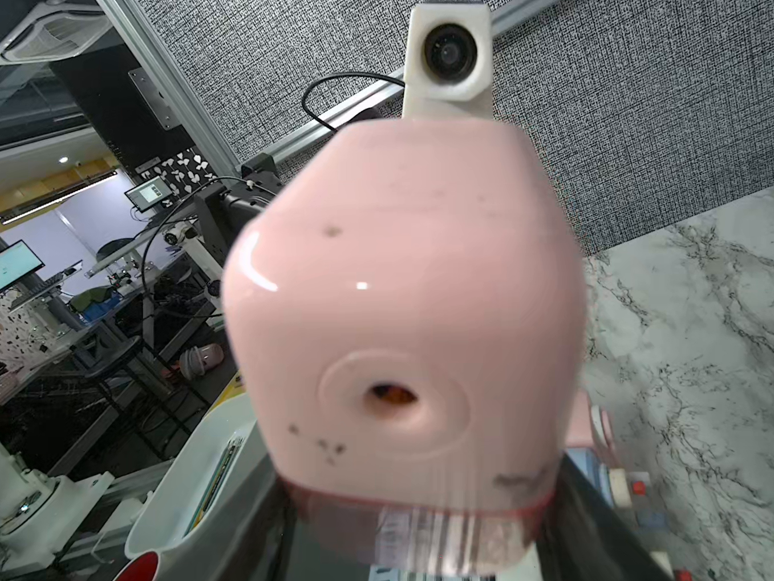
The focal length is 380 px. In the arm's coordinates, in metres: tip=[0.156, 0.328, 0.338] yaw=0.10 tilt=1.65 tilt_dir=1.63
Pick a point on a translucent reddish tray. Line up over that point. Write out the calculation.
Translucent reddish tray: pixel (416, 529)
Going straight down, the gripper lands: below the image
Offset right in the image ≈ 0.005 m
Offset up in the image ≈ -0.024 m, ignoring height (the point only appears above the landing spot because of the viewpoint)
Image right, in the arm's axes = (cos(yaw), sin(yaw)) = (cos(0.10), sin(0.10)) = (0.995, 0.100)
Image up, in the arm's axes = (-sin(yaw), cos(yaw)) = (-0.100, 0.995)
Move = offset right · image right + offset up · image up = 0.005 · (0.995, 0.100) + (-0.024) · (-0.100, 0.995) = (0.007, -0.023) m
New position = tip + move = (0.156, 0.328) + (0.007, -0.023) = (0.163, 0.305) m
Distance to move = √(0.007² + (-0.023)²) = 0.024 m
Already lined up (within 0.02 m)? 0.024 ≥ 0.02, so no
